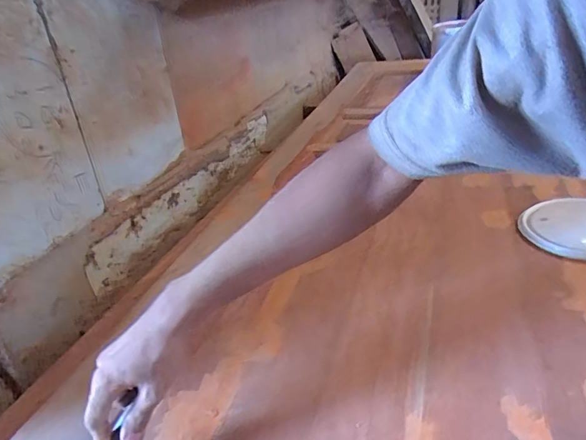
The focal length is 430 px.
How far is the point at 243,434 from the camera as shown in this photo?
1.455 ft

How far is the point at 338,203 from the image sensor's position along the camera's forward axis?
0.38 m

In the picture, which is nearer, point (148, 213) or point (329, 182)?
point (329, 182)

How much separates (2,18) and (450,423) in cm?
83.7

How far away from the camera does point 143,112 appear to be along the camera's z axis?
0.96m

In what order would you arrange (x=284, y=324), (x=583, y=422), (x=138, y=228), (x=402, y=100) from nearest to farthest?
(x=402, y=100), (x=583, y=422), (x=284, y=324), (x=138, y=228)

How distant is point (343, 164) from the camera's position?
37.6 centimetres

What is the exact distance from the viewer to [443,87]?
12.16 inches

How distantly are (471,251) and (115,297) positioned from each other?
682 mm

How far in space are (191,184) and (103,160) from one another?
11.02 inches

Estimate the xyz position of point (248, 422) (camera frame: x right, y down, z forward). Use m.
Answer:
(-0.047, 0.215, 0.455)

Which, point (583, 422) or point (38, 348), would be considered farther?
point (38, 348)

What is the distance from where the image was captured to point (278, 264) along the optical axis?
1.307 feet

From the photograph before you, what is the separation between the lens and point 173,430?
45.8 cm

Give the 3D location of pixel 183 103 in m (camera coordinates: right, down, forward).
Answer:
(-0.312, -0.331, 1.213)

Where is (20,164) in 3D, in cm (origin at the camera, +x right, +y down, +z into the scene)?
(-44.5, -9.0, 68.7)

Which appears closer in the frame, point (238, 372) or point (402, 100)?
point (402, 100)

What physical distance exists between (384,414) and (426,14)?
2418mm

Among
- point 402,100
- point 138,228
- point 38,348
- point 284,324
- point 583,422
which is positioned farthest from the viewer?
point 138,228

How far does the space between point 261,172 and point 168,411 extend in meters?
0.64

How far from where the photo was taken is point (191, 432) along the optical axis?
45.6 cm

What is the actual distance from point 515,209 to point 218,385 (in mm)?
582

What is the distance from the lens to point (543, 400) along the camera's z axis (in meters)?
0.45
